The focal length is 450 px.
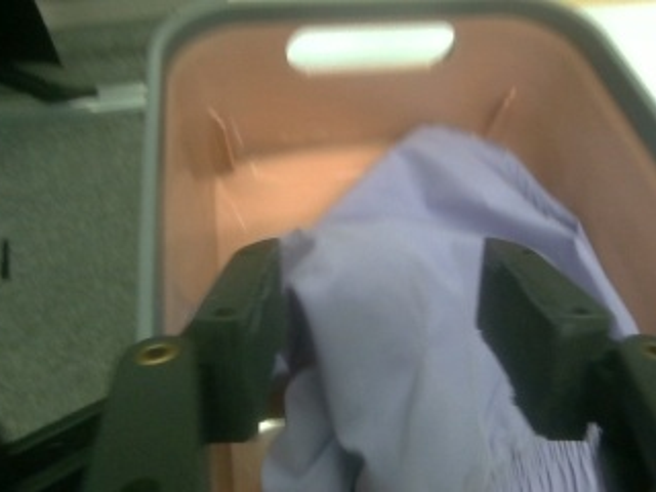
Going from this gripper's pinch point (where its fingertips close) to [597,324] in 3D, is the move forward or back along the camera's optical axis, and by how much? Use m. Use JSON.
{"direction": "back", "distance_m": 0.045}

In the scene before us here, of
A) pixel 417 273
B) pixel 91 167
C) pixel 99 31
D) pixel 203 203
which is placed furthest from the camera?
pixel 99 31

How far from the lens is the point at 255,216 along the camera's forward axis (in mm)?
240

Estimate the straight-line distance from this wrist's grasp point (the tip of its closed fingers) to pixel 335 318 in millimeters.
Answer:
64

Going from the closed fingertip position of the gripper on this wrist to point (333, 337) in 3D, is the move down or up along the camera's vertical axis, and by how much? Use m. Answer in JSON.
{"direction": "down", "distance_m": 0.027}

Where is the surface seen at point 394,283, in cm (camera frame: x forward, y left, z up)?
(18.5, -2.8, -1.6)

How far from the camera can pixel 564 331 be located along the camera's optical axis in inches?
2.67

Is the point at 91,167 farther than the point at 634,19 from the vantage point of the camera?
Yes

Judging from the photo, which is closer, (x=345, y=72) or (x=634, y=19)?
(x=345, y=72)

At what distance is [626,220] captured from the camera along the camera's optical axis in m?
0.186

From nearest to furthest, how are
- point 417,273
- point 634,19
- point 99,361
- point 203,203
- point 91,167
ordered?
1. point 417,273
2. point 203,203
3. point 634,19
4. point 99,361
5. point 91,167

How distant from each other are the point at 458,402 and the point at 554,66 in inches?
6.56

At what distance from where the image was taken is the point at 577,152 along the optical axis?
0.210 m

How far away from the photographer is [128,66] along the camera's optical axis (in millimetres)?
1185

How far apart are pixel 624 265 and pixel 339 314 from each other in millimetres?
125

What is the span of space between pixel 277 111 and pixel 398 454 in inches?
6.70

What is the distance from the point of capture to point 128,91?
1.120 meters

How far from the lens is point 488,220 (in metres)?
0.214

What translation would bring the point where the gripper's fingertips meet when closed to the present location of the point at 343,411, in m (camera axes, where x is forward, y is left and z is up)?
(0.054, 0.006, -0.055)

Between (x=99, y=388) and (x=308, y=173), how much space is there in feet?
2.470

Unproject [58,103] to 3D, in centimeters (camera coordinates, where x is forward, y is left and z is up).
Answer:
(110.8, 66.5, 35.2)

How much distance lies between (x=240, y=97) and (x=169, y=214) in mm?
94

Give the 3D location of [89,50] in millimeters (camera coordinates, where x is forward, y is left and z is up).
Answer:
(1201, 640, 525)

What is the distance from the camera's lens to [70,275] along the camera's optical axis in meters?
0.915

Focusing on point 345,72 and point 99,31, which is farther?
point 99,31

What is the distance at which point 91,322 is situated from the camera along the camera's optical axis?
87.0 cm

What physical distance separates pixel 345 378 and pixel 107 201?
980 mm
